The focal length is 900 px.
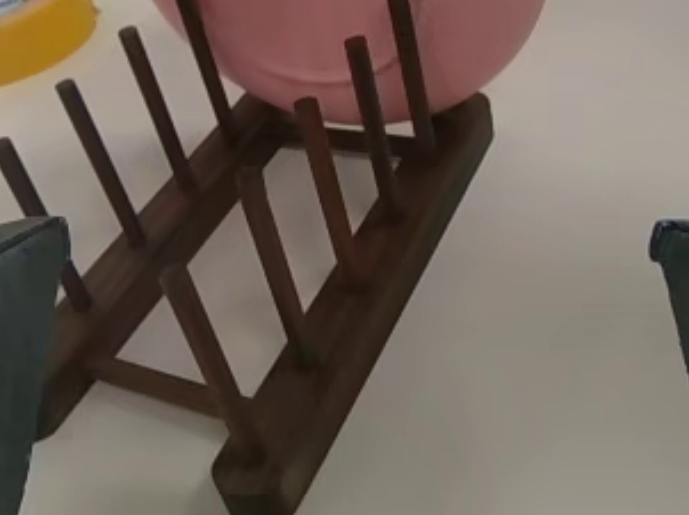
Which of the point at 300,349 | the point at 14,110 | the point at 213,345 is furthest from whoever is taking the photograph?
the point at 14,110

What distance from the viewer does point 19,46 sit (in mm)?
524

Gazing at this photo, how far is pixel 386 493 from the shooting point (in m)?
0.266

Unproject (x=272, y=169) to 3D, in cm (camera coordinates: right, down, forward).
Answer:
(-3.3, -3.9, 39.8)

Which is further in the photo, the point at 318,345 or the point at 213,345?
the point at 318,345

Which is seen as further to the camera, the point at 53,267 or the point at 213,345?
the point at 213,345

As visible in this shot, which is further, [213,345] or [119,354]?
[119,354]

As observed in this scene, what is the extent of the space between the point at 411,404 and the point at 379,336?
1.00 inches

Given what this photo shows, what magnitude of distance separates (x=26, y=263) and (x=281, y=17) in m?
0.261

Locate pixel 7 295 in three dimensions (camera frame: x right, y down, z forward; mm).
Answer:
(-32, 4, 83)

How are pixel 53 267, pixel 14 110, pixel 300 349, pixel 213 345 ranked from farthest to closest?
1. pixel 14 110
2. pixel 300 349
3. pixel 213 345
4. pixel 53 267

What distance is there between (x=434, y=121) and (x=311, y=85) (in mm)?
53

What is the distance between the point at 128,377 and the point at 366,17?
151 millimetres

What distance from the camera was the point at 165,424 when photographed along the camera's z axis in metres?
0.299

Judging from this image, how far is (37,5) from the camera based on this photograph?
20.60 inches

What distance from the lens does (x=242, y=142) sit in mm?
386

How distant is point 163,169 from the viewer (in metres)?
0.415

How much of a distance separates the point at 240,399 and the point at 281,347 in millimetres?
73

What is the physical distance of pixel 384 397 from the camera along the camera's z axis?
0.956ft

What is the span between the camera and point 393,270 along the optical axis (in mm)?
307

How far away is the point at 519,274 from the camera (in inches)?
12.61

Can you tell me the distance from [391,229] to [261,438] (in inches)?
3.89

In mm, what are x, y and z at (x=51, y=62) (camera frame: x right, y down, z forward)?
(-182, -120, 540)
